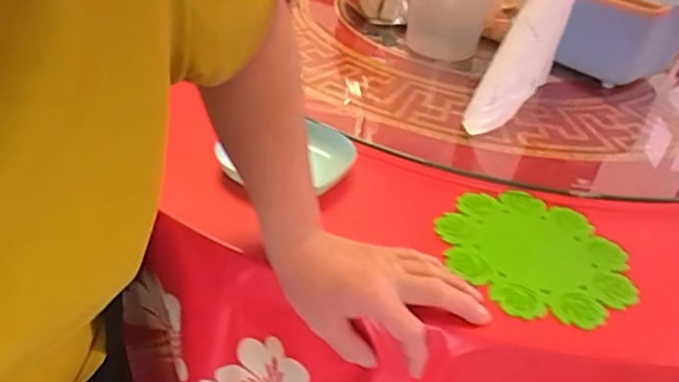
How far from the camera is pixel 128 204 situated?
25.6 centimetres

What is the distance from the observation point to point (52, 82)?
219 millimetres

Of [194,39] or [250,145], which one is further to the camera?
[250,145]

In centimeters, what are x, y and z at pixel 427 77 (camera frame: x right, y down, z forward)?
(12.9, -16.6, 85.4)

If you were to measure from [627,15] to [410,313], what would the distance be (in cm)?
59.5

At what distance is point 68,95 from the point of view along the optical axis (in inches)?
8.85

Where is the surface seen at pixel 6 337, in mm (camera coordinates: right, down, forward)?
(-135, 59, 237)

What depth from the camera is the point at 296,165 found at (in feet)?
1.470

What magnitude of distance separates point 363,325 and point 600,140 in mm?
429

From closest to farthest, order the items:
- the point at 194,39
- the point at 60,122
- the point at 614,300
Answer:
the point at 60,122 < the point at 194,39 < the point at 614,300

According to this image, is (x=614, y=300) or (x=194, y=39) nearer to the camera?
(x=194, y=39)

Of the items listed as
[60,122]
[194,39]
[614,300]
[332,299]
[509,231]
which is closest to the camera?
[60,122]

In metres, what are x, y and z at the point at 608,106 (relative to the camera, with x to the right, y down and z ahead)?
(0.360, -0.113, 0.782)

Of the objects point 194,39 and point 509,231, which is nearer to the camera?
point 194,39

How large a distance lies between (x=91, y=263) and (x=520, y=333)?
0.330m

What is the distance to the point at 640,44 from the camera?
2.582 feet

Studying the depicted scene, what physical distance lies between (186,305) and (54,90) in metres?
0.358

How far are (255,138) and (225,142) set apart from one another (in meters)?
0.025

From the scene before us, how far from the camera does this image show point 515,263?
0.519 metres

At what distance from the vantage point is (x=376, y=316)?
440 mm

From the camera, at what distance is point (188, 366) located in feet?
1.841

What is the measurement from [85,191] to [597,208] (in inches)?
22.63

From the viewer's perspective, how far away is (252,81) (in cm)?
43.8
